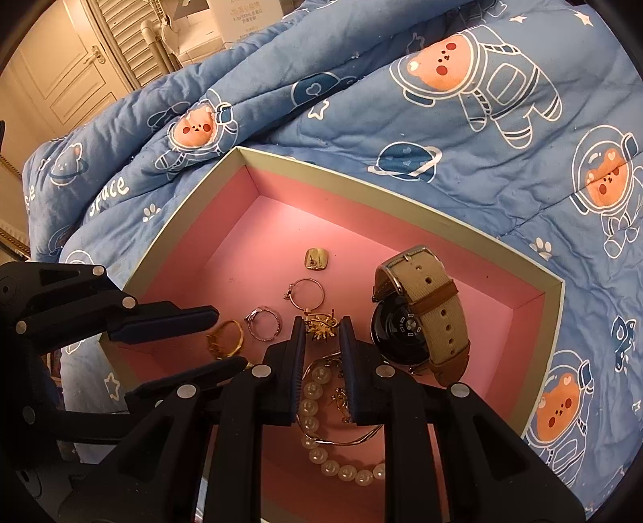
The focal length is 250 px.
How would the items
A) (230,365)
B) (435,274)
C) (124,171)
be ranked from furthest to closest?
1. (124,171)
2. (230,365)
3. (435,274)

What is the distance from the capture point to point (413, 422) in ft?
0.176

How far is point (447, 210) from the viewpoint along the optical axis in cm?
14.8

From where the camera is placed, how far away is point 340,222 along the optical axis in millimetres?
151

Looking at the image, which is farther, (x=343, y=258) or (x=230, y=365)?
(x=343, y=258)

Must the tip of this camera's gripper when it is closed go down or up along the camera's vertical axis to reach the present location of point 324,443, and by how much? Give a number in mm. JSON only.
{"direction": "down", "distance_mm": 57}

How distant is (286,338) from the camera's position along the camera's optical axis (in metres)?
0.131

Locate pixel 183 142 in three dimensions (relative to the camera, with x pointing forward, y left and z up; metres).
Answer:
(0.171, 0.117, 0.100)

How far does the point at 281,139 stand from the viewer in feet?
0.639

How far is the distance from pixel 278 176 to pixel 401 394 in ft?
0.424

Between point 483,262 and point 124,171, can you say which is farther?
point 124,171

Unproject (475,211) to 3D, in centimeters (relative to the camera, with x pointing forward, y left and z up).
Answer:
(14.5, -10.7, 3.3)

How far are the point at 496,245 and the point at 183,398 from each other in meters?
0.132

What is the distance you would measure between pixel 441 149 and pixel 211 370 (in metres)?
0.190

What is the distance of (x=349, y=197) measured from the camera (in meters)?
0.123

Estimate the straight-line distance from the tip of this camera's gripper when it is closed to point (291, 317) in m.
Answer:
0.019

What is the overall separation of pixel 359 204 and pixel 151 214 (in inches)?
7.17

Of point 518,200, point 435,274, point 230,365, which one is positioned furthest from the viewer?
point 518,200

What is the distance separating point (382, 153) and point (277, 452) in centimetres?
20.8

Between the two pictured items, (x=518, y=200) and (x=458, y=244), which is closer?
(x=458, y=244)

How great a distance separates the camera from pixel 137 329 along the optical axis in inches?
3.39

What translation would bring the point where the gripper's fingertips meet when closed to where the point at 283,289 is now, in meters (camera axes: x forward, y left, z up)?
(0.014, 0.023, 0.019)

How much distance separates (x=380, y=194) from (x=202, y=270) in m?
0.125

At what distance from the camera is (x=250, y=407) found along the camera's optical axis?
61 millimetres

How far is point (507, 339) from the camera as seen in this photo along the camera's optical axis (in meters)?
0.109

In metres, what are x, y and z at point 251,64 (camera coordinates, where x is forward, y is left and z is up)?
(0.141, 0.053, 0.149)

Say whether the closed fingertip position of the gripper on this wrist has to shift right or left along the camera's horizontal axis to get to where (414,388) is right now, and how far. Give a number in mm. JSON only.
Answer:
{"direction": "right", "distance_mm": 29}
